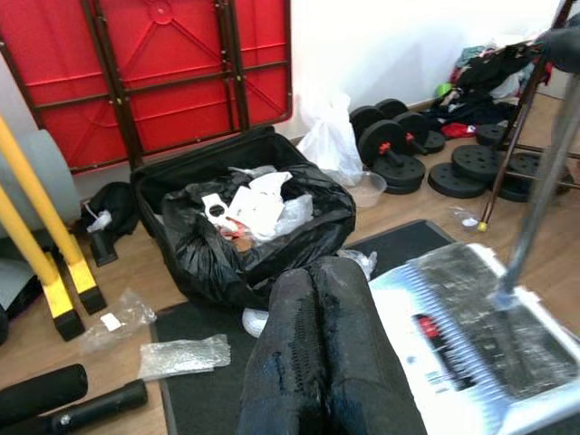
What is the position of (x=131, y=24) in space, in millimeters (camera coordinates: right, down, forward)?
(-475, -560, 1060)

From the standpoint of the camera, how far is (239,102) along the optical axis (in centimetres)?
129.4

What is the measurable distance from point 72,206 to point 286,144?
0.656 m

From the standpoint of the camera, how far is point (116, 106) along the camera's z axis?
1092 millimetres

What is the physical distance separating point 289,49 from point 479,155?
88.1cm

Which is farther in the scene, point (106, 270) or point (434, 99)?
point (434, 99)

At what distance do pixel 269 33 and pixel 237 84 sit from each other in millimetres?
223

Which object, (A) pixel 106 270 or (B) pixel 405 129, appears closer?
(A) pixel 106 270

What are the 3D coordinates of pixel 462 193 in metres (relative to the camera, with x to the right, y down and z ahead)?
(0.633, -0.088, 1.388)

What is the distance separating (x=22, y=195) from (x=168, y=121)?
1.634 ft

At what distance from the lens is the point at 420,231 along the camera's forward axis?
1.248 metres

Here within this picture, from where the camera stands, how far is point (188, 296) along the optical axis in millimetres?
1025

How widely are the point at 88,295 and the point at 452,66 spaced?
1.982 meters

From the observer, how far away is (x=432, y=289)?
0.666 metres

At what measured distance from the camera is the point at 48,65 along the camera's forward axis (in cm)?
101.4

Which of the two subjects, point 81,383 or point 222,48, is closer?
point 81,383

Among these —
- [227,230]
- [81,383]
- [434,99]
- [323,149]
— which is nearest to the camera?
[81,383]

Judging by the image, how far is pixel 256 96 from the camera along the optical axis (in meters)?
1.384

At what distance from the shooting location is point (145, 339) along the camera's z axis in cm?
94.8

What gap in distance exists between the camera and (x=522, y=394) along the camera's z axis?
0.521 meters

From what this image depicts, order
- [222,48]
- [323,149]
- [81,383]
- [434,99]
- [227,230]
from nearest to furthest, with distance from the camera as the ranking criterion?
[81,383]
[227,230]
[222,48]
[323,149]
[434,99]

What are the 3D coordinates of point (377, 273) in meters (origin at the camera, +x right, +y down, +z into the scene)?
(0.246, 0.169, 1.100)

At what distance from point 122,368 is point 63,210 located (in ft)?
1.560
